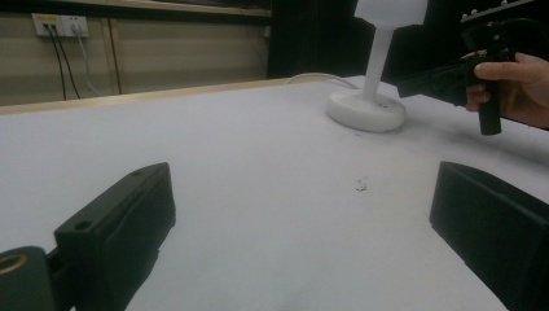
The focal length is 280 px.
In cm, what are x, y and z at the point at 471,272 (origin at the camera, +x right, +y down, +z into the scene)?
(13.6, 8.1, 19.0)

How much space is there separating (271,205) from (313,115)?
22.7 centimetres

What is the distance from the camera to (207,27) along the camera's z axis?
1.480 m

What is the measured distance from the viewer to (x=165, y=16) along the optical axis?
127.4 cm

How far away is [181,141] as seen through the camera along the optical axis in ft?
1.007

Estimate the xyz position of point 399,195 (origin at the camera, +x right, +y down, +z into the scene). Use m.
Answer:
(0.119, 0.038, 0.264)

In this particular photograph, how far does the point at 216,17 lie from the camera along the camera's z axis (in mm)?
1430

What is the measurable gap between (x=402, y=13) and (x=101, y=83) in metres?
1.347

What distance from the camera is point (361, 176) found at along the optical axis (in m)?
0.285

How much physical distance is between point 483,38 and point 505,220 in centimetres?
39.6

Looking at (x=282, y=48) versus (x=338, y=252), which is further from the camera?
(x=282, y=48)

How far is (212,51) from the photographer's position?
1557mm

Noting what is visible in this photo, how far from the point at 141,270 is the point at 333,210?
180 mm

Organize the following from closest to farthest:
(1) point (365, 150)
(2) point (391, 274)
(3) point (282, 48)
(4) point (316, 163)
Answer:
(2) point (391, 274), (4) point (316, 163), (1) point (365, 150), (3) point (282, 48)

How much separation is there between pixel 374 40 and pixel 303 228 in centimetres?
29.8

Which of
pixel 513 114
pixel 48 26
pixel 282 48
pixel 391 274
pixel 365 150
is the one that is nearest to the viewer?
pixel 391 274

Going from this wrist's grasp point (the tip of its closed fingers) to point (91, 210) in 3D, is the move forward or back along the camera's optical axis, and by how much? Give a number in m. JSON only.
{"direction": "back", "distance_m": 0.047}

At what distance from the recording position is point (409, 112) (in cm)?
49.5

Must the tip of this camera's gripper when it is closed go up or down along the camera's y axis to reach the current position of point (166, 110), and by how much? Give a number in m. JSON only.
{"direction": "up", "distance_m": 0.066}

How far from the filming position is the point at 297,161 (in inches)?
11.74

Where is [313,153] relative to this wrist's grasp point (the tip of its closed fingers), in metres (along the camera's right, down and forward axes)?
(0.035, -0.008, 0.206)

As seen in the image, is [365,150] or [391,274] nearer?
[391,274]

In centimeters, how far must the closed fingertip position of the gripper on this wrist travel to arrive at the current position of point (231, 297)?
9.2

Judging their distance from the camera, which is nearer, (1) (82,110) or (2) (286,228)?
(2) (286,228)

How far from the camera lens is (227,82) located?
171.3cm

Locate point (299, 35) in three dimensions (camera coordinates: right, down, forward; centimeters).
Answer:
(12.7, -57.0, 133.6)

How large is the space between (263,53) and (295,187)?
166.6 centimetres
